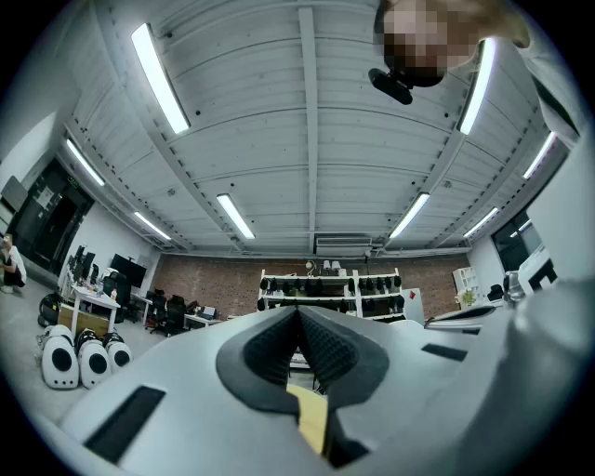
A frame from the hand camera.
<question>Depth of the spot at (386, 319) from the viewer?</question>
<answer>230 centimetres</answer>
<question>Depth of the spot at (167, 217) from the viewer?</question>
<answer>283 centimetres</answer>
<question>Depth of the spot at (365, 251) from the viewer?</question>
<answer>313 centimetres</answer>
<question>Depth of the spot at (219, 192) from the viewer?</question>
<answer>225 centimetres</answer>
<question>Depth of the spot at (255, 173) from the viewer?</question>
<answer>193 centimetres</answer>
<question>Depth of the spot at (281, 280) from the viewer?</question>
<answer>290 centimetres</answer>
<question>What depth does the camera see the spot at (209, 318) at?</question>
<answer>278 centimetres</answer>
